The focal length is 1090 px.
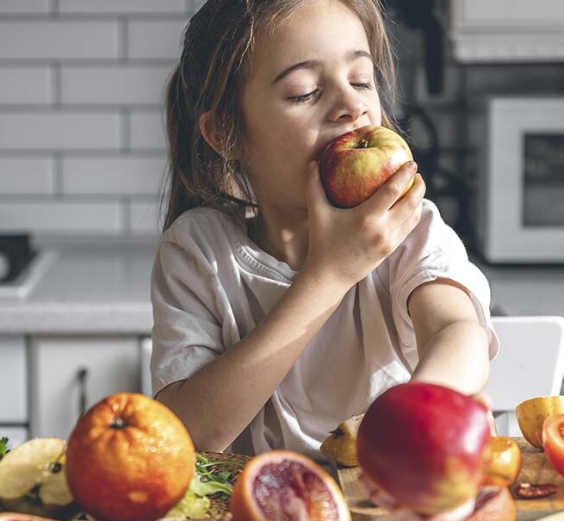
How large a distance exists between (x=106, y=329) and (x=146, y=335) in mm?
72

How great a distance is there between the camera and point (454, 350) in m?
0.95

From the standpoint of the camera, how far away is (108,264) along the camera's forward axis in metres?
2.39

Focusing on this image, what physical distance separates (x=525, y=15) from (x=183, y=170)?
110 centimetres

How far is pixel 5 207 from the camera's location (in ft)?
8.61

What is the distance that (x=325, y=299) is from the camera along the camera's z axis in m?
1.10

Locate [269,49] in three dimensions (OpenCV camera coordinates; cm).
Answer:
(-1, -23, 121)

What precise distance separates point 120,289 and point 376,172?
1.05m

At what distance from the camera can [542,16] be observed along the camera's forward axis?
7.33 feet

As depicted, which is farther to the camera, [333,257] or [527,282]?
[527,282]

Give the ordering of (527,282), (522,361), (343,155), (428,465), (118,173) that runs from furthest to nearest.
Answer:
(118,173) > (527,282) > (522,361) > (343,155) > (428,465)

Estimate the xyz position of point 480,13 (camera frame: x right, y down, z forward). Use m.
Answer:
(0.40, -0.50, 2.23)

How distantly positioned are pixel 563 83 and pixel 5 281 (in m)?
1.36

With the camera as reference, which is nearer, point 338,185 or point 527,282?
point 338,185

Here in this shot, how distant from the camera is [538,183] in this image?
7.61 feet

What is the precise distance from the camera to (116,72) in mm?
2589

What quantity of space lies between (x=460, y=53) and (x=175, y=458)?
169 centimetres

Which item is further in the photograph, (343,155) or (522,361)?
(522,361)

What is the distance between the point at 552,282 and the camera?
2222 millimetres

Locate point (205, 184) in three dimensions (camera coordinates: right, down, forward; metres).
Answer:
(-0.10, -0.09, 1.37)

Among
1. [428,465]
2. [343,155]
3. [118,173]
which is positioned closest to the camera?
[428,465]

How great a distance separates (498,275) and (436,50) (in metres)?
0.52

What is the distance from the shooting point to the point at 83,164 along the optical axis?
2.62m
